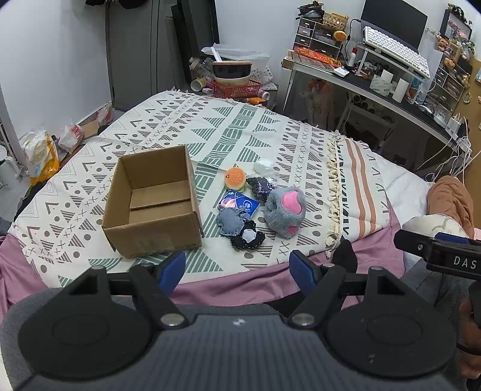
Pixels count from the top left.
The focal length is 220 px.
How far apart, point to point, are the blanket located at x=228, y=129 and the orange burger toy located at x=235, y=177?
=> 27.1 centimeters.
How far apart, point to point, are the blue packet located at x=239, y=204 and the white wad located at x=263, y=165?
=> 14.0 centimeters.
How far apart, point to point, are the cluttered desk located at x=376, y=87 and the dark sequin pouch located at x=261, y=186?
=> 63.9 centimeters.
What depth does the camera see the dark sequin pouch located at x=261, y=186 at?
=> 50.0 centimeters.
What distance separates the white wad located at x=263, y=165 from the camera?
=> 55.4 centimeters.
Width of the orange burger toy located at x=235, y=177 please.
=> 5.0 centimeters.
